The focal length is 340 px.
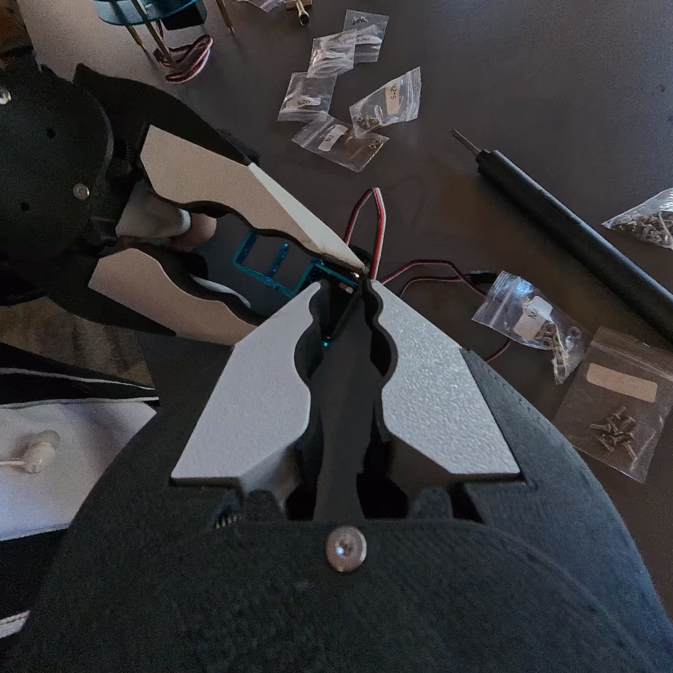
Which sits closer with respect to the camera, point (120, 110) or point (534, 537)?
point (534, 537)

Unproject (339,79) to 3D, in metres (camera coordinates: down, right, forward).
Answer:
(-0.222, 0.004, 0.275)

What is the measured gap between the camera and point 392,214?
0.726 ft

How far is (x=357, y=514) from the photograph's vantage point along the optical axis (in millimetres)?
171

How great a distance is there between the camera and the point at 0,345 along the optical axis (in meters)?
0.233

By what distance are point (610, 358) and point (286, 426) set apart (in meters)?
0.175

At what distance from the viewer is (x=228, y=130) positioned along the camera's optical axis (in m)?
0.279

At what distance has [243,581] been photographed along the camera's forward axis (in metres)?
0.050

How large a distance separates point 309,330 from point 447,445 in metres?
0.052

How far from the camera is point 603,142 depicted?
0.677 feet

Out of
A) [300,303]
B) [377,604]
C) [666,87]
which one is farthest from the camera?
[666,87]

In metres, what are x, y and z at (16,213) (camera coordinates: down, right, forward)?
(-0.050, -0.126, 0.136)

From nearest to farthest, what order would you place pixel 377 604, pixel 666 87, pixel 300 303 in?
1. pixel 377 604
2. pixel 300 303
3. pixel 666 87

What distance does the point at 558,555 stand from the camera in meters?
0.054

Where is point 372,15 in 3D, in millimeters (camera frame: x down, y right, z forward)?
(-294, 34, 285)

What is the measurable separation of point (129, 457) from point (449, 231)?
0.661 feet

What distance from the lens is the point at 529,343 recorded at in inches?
6.47

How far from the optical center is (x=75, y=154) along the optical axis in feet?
0.429

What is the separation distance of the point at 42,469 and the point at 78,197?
14.4 centimetres

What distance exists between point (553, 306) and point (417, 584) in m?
0.174

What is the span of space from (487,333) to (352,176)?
146 mm

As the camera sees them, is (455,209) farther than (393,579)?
Yes

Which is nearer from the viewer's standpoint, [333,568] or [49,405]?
[333,568]
